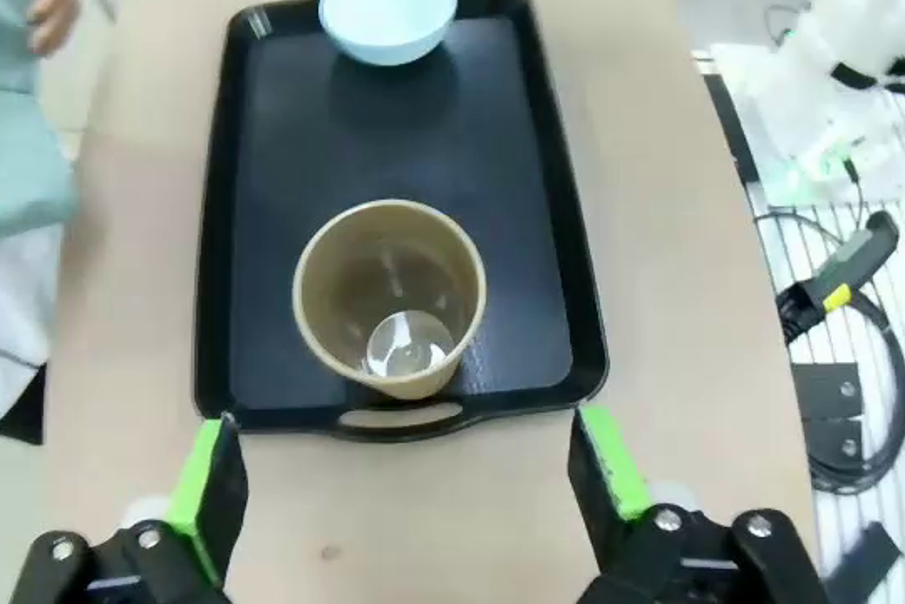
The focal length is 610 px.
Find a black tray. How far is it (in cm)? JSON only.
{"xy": [453, 131], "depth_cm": 49.9}
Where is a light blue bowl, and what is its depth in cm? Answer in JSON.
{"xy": [386, 10], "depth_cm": 50.3}
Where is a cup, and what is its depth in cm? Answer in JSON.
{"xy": [389, 279], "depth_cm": 36.8}
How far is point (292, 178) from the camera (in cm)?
48.3
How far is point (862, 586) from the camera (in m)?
0.455
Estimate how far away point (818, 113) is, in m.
0.572
